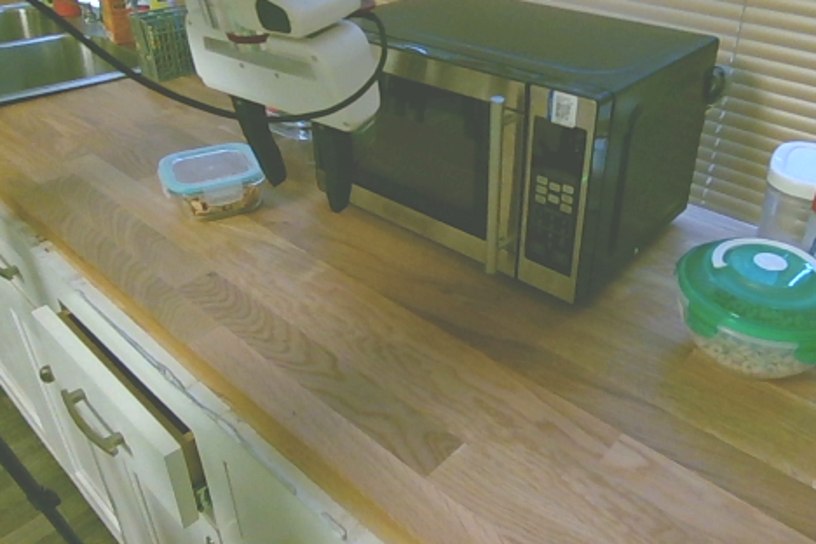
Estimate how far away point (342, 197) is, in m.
0.612
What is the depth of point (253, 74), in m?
0.566
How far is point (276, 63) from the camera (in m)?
0.544
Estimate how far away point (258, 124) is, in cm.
62.5
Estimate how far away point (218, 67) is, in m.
0.594
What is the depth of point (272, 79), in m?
0.554
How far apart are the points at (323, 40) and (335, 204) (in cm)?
16.4
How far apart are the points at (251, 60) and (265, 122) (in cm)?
8.2
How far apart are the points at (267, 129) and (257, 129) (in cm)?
1.2
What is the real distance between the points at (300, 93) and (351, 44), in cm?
6.4
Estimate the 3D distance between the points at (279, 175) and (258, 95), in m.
0.105
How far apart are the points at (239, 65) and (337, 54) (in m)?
0.122
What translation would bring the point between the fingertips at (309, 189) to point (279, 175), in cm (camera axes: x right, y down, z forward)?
-3.2, -1.4, 1.9
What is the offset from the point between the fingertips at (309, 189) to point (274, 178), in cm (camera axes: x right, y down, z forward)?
-3.7, -1.1, 1.5
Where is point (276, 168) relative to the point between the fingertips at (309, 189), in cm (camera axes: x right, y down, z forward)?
-3.4, -2.1, 1.3
